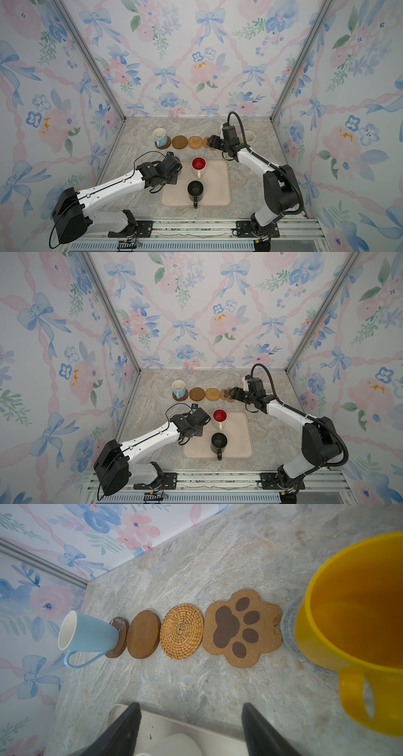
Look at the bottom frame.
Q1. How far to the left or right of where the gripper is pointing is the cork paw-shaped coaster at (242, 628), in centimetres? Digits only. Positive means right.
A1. +8.3

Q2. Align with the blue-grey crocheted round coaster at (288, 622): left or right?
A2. right

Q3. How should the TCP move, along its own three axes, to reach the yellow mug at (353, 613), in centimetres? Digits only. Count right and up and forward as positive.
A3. +18.2, +3.3, +8.4

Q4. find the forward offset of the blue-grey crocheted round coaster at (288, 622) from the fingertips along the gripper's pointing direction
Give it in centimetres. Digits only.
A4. 11.2

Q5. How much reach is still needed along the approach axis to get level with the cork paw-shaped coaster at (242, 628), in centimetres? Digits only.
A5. 13.6

